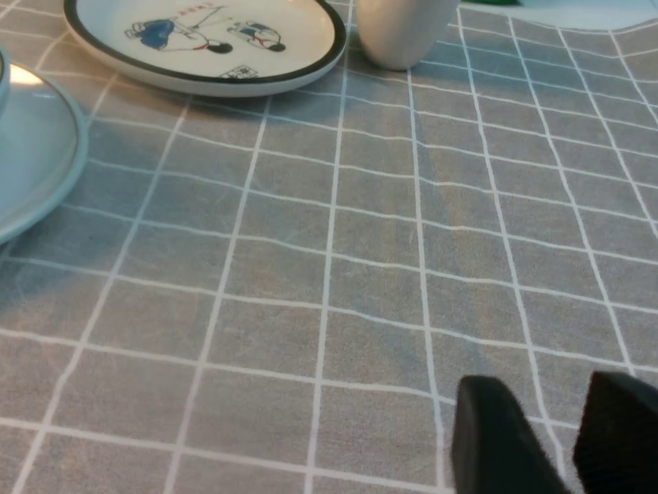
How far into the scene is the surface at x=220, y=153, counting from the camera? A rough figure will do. 14 inches.
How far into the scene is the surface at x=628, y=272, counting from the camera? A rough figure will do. 13 inches.
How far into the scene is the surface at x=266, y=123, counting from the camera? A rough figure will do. 15 inches.
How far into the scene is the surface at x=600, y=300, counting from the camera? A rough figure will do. 13 inches.
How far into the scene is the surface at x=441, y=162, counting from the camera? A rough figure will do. 15 inches.
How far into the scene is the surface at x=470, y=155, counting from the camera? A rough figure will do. 16 inches.
